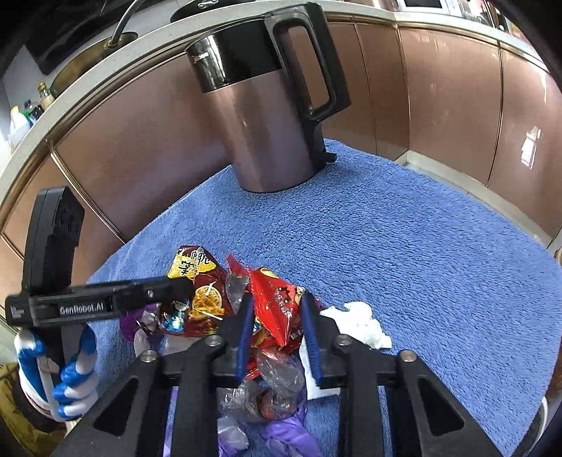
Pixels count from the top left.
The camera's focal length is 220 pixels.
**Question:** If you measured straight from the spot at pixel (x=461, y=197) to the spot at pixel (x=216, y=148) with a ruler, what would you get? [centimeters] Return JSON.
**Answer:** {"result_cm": 45.8}

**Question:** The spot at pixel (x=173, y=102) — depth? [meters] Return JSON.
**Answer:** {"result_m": 0.316}

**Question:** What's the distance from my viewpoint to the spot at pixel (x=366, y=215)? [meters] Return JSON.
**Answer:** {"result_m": 0.223}

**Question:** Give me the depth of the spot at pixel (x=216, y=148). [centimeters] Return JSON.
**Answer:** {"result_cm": 42.7}

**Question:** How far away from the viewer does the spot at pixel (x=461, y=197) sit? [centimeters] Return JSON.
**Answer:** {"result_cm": 19.3}

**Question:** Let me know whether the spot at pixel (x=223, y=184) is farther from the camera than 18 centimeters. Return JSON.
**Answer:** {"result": true}

